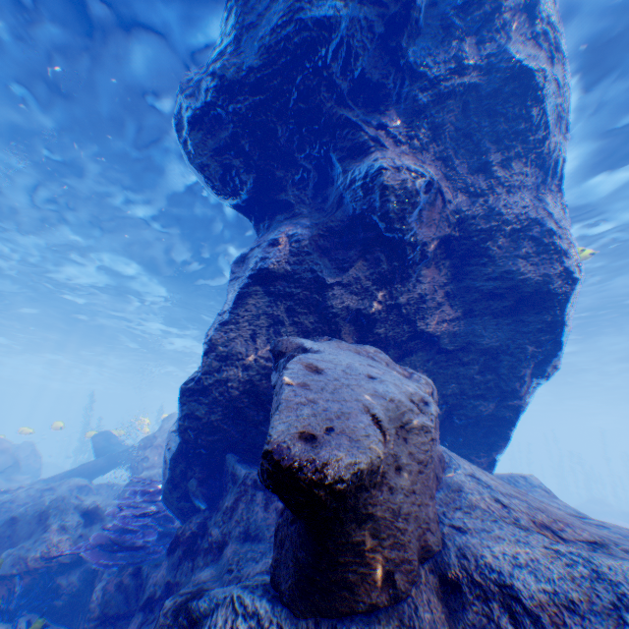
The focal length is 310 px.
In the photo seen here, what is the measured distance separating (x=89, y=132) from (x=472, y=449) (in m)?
13.7

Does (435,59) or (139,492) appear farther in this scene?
(139,492)

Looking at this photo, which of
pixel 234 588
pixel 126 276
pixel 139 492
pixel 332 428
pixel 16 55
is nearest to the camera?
pixel 332 428

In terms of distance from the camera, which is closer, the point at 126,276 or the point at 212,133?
the point at 212,133

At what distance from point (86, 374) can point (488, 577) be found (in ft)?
191

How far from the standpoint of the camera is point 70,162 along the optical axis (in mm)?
10930

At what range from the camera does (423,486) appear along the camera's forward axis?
2.62m

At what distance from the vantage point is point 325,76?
467 cm

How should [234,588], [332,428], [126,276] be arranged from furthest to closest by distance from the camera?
[126,276] > [234,588] > [332,428]

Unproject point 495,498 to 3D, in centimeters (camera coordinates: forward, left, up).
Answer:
(352, -203, -206)

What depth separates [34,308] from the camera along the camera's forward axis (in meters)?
23.7

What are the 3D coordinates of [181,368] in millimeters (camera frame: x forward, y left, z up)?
(39656, 16792, -6754)

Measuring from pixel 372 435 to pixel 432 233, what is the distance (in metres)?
3.84

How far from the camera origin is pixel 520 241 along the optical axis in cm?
530

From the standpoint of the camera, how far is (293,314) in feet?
16.3

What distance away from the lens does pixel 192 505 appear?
5414 mm

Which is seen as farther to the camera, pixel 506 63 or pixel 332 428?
pixel 506 63

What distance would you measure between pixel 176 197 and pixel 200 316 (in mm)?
12651

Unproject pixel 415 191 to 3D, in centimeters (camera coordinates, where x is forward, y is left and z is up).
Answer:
(449, -144, 176)

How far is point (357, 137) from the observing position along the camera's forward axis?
494cm

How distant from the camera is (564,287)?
5191 mm

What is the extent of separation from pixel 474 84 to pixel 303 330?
188 inches

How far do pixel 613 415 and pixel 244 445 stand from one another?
247 feet
